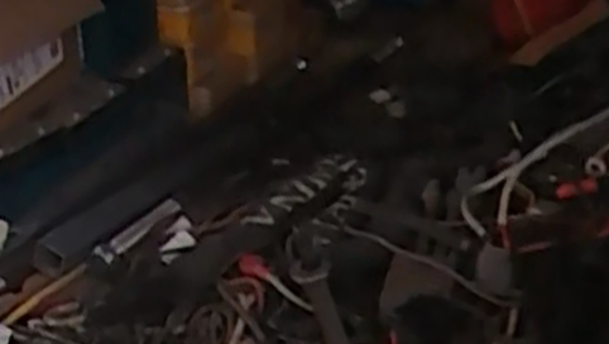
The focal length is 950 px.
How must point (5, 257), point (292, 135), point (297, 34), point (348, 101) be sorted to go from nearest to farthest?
point (5, 257) → point (292, 135) → point (348, 101) → point (297, 34)

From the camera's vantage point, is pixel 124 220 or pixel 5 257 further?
pixel 124 220

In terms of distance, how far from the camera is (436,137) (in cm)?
91.6

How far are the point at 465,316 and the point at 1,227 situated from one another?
1.189ft

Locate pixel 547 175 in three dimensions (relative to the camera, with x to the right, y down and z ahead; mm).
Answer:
(200, 3, 798)

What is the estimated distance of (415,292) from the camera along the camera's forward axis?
2.100 ft

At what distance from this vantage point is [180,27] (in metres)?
0.987

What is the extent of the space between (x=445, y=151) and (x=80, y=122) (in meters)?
0.332

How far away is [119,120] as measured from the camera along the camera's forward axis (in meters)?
0.877

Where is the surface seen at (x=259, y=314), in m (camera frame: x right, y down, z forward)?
(-0.032, 0.100, 0.674)

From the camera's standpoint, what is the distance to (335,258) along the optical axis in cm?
70.7

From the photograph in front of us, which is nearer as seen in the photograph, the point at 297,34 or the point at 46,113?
the point at 46,113

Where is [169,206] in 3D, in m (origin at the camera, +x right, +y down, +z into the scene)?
(-0.113, 0.029, 0.796)

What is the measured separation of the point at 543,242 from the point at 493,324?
5.04 inches

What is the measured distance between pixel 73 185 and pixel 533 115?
0.495 meters

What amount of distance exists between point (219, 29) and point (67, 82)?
0.252 metres

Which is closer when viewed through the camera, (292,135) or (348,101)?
(292,135)

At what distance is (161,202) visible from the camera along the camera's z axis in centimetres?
80.3

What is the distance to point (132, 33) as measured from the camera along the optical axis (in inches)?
36.31

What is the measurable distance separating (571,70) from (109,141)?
1.546ft

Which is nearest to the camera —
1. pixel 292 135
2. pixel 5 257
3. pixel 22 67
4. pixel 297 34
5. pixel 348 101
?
pixel 5 257

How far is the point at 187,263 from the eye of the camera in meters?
0.724

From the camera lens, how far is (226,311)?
66.7 centimetres
